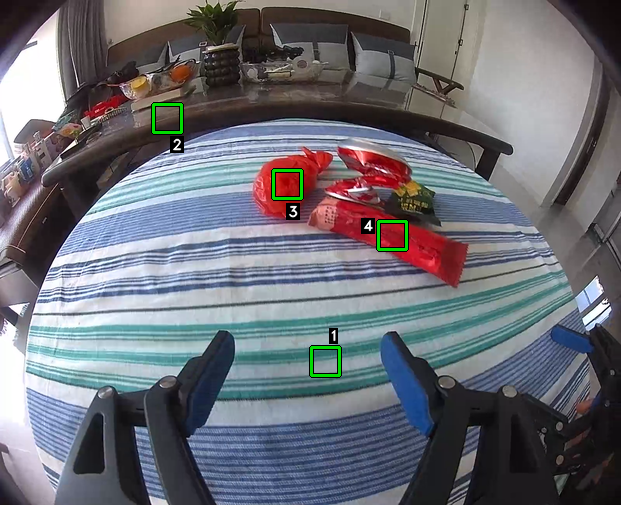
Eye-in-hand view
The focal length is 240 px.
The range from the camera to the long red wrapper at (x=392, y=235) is 16 cm.
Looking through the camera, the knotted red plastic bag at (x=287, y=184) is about 18 cm away.
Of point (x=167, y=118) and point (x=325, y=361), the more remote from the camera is point (x=167, y=118).
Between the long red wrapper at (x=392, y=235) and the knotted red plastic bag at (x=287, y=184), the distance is 9 cm.
